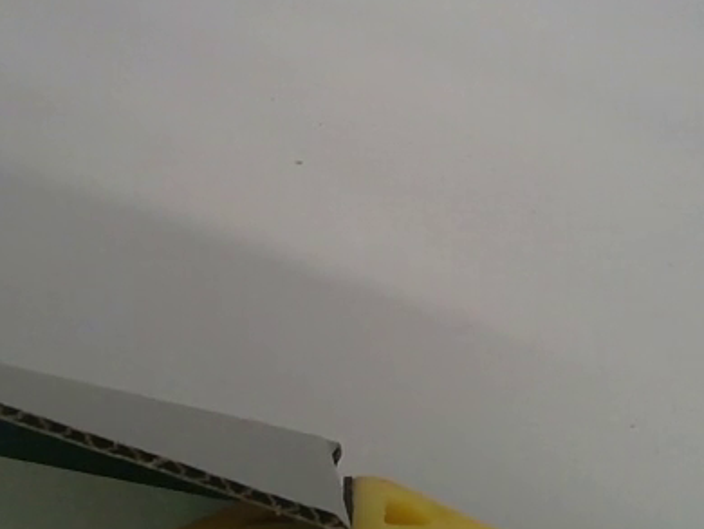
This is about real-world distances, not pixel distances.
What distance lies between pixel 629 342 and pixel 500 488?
77mm

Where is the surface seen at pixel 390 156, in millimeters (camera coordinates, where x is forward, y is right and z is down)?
(274, 15, -42)

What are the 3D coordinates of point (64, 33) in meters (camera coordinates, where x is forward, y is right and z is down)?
(0.269, -0.112, -0.089)

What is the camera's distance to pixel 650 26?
0.352 meters

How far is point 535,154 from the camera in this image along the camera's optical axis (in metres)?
0.291

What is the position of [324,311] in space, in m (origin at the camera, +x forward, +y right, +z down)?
(0.235, -0.009, 0.016)

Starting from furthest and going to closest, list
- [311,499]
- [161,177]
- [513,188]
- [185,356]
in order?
[513,188], [161,177], [185,356], [311,499]

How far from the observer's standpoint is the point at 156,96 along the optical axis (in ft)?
0.865

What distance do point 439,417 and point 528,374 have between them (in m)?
0.037

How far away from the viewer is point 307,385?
8.71 inches

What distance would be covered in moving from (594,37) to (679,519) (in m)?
0.221

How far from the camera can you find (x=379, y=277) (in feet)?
0.809

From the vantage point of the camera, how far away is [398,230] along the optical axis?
258 millimetres

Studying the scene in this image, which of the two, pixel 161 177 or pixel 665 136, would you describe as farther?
pixel 665 136

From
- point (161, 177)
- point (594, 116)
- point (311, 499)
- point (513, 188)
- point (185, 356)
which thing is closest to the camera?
point (311, 499)

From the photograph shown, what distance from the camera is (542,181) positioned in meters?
0.285

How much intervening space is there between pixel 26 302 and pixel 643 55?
293 mm

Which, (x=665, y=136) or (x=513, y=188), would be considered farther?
(x=665, y=136)

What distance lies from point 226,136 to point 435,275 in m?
0.093

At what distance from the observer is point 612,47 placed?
1.105 feet

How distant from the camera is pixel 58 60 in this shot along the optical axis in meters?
0.262

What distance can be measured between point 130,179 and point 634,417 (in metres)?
0.191

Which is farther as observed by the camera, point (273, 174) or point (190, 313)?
point (273, 174)
